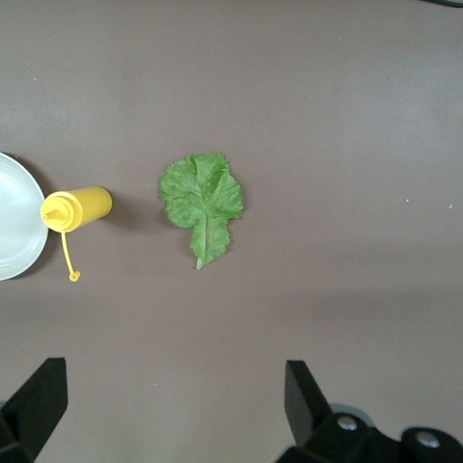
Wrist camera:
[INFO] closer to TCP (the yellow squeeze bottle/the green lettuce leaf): the yellow squeeze bottle
